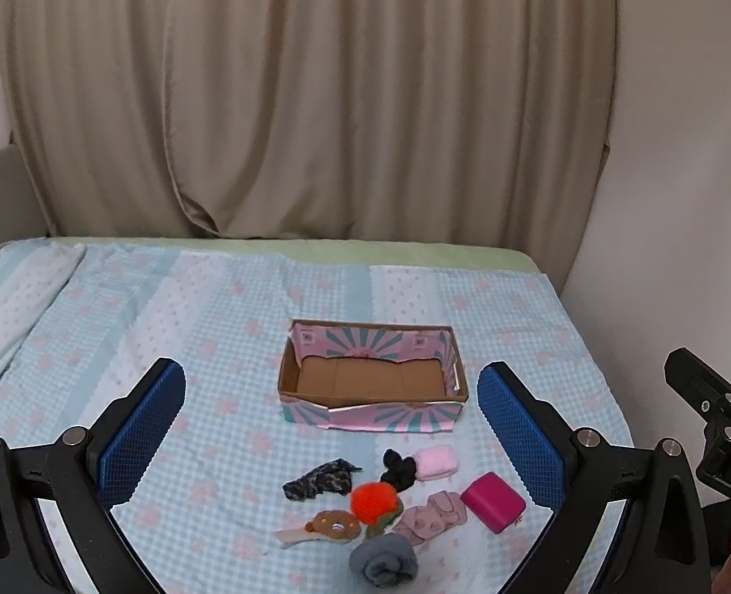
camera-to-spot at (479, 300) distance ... 81 centimetres
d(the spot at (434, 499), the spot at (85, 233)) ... 132 centimetres
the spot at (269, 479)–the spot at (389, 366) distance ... 30 centimetres
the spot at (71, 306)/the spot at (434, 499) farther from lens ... the spot at (71, 306)
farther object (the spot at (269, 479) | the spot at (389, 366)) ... the spot at (389, 366)
